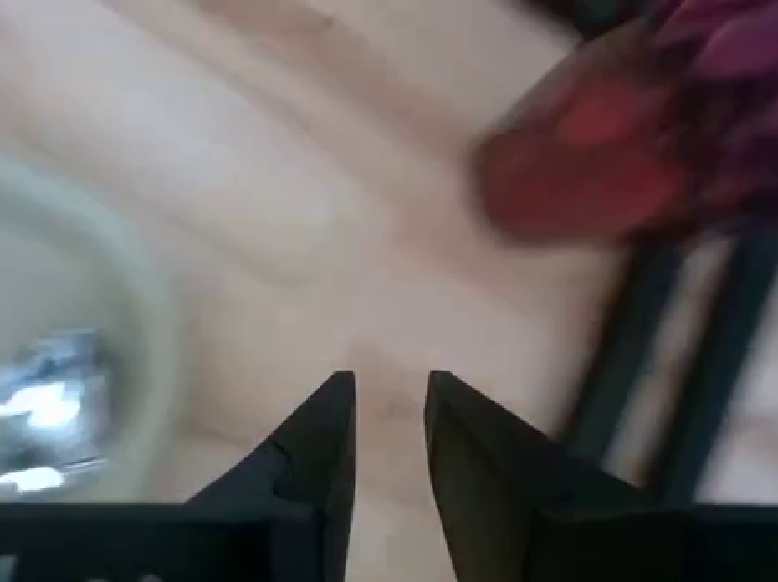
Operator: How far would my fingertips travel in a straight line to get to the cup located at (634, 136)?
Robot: About 0.121 metres.
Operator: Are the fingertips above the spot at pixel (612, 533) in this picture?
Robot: Yes.
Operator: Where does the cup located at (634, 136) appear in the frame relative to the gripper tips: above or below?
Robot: Above.
